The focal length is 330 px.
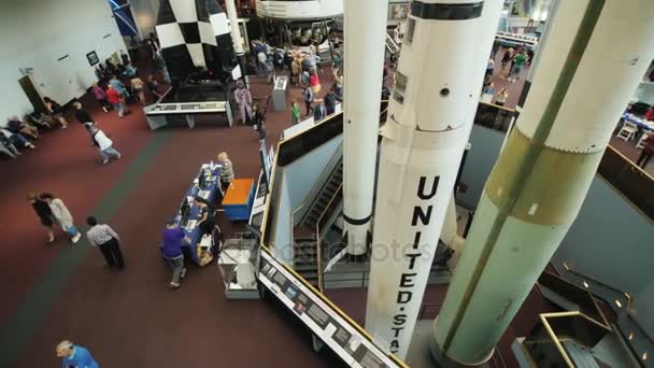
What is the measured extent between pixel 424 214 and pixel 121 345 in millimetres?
6223

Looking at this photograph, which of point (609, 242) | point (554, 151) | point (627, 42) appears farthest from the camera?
point (609, 242)

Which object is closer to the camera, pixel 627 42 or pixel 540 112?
pixel 627 42

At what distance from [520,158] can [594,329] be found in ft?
10.9

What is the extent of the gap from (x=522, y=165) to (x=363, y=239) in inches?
193

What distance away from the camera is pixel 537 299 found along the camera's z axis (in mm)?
7488

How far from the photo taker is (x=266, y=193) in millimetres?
7336

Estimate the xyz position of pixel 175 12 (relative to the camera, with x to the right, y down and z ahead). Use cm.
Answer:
(-553, -628, 1197)

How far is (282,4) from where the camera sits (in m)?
18.4

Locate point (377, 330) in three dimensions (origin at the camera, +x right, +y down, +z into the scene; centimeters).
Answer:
(75, 219, 488)

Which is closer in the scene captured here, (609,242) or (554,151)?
(554,151)

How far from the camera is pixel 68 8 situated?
15.6m

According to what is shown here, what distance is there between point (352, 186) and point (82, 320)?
610cm

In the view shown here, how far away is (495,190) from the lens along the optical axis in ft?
12.1

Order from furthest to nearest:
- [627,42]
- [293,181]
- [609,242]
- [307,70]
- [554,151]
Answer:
[307,70]
[293,181]
[609,242]
[554,151]
[627,42]

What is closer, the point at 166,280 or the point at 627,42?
the point at 627,42

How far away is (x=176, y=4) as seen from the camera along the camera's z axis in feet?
38.5

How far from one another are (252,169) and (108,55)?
14.2 metres

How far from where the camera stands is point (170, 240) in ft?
21.8

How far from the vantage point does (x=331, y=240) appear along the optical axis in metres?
8.98

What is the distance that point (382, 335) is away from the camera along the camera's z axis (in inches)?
190

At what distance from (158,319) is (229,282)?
154cm

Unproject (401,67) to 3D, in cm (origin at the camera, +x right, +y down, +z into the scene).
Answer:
(63, -98, 275)
